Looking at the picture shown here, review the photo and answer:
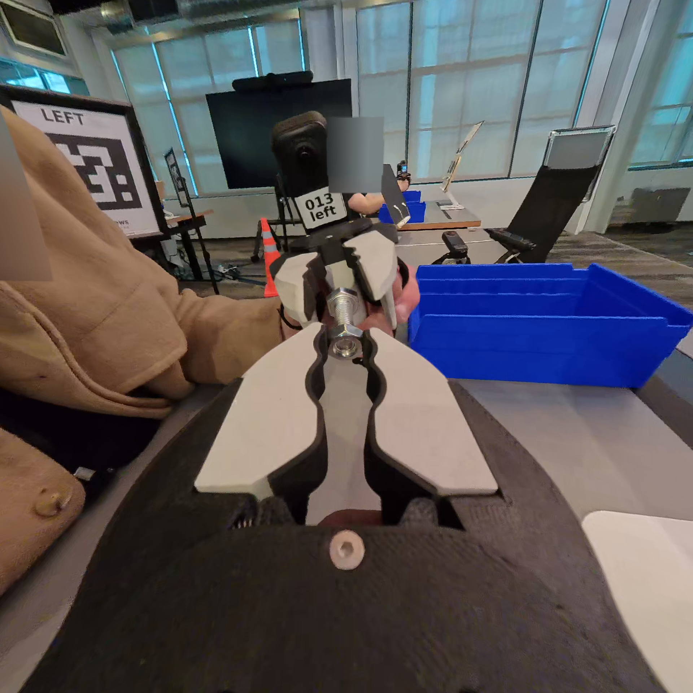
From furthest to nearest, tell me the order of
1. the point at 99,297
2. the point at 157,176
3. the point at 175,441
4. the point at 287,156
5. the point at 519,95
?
the point at 157,176, the point at 519,95, the point at 99,297, the point at 287,156, the point at 175,441

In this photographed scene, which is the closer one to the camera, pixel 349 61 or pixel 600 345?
pixel 600 345

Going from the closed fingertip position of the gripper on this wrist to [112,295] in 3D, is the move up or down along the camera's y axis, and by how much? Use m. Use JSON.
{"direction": "up", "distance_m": 0.038}

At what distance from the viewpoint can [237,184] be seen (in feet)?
12.408

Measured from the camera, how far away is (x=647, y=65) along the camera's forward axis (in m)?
3.401

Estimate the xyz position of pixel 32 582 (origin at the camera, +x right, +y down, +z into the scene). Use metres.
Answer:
(-0.239, 0.180, 0.222)

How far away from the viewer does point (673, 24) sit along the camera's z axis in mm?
3209

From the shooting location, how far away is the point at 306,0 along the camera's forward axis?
10.895ft

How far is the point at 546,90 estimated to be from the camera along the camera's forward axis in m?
3.865

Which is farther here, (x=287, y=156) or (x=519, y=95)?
(x=519, y=95)

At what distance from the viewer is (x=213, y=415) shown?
0.081m

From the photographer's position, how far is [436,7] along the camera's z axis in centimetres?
362.1

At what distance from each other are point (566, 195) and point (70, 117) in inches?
55.98

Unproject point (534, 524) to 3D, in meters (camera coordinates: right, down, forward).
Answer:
(0.037, 0.035, 0.058)

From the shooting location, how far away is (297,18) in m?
3.713

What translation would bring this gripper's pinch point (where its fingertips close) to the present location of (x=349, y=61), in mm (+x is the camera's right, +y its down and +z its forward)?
(41, -3845, 3791)

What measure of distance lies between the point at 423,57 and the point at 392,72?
0.417 m

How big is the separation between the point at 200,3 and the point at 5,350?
5.284 m

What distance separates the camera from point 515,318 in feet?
1.073

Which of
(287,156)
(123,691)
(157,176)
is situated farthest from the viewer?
(157,176)

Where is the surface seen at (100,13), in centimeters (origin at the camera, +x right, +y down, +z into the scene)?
(-312.2, -423.7, 369.6)

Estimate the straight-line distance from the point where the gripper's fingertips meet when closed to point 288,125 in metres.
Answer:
0.169

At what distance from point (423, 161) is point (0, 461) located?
5.364m

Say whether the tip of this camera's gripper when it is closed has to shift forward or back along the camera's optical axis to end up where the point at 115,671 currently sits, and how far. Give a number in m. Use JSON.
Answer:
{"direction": "back", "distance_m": 0.107}

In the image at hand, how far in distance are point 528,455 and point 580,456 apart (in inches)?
11.56

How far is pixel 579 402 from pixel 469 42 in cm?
539.0

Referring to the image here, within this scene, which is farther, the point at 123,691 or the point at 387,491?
the point at 387,491
